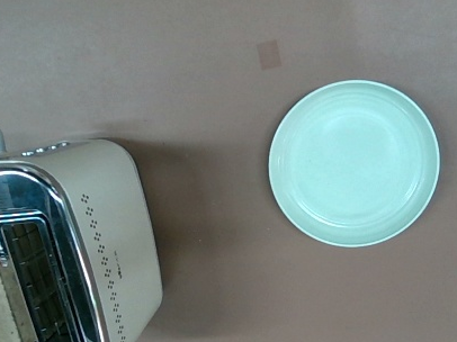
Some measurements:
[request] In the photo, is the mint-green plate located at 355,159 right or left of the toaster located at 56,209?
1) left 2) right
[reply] 2
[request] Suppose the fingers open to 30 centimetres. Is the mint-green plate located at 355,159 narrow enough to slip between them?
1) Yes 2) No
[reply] 1
